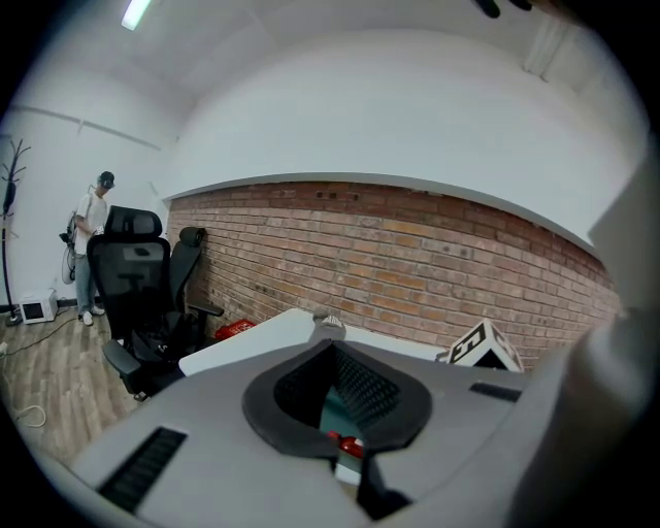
Q1. The surface at (275, 337) or the surface at (372, 271), farther from camera?
A1. The surface at (372, 271).

Q2. Which is farther from the spot the photo was taken from, the surface at (242, 213) or the surface at (279, 174)?
A2. The surface at (242, 213).

Q3. Can you measure the surface at (402, 282) to the surface at (323, 316)?
A3. 38 centimetres.

Q4. distance from camera to the surface at (323, 316)?
A4. 60 centimetres.

Q5. Estimate how far from the lens the surface at (190, 266) is.
A5. 96 centimetres.

Q6. In this image, is the surface at (402, 282) over 37 centimetres away from the camera? (yes/no)
A6. Yes.

Q7. How far is the surface at (372, 271) located from the surface at (242, 213)?
A7. 95 centimetres.

